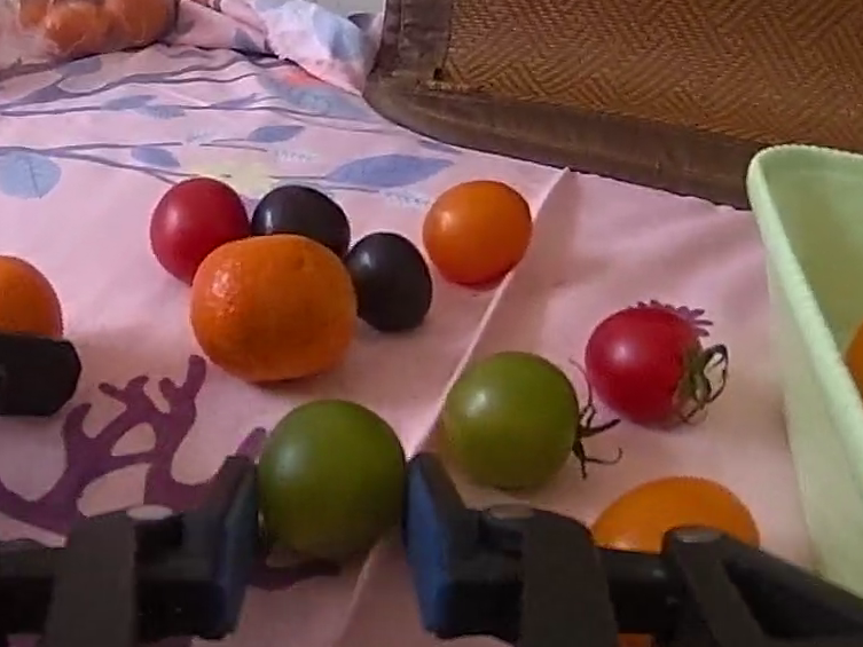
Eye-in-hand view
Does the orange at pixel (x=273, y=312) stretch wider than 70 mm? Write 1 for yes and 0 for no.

0

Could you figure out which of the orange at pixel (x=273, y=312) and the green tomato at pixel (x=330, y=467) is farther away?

orange

